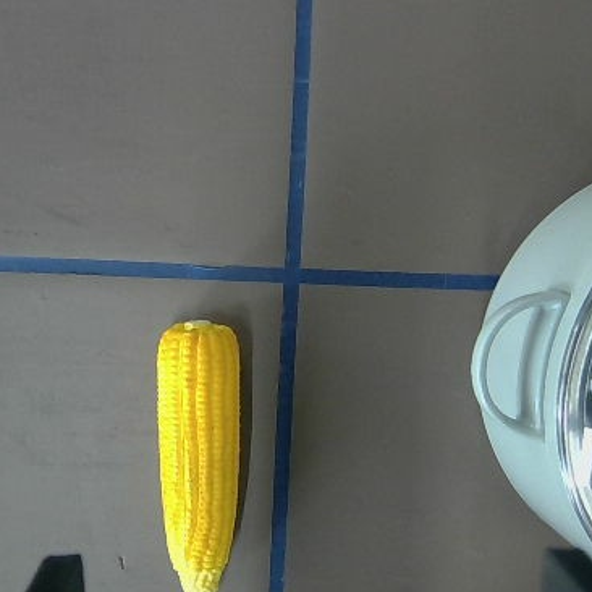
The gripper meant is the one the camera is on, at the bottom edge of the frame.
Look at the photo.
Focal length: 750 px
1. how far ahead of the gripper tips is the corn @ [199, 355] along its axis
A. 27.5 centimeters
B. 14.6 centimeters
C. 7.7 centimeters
A
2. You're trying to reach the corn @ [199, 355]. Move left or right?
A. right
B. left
B
